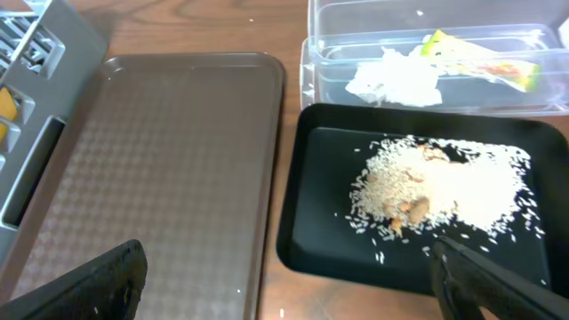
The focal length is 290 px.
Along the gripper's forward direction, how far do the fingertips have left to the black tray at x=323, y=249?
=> Approx. 16.7 centimeters.
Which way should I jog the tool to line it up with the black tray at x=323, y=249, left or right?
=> Pretty sure it's right.
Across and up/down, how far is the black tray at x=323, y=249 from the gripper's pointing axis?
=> It's 4.3 centimeters right and 14.3 centimeters down in the gripper's frame.
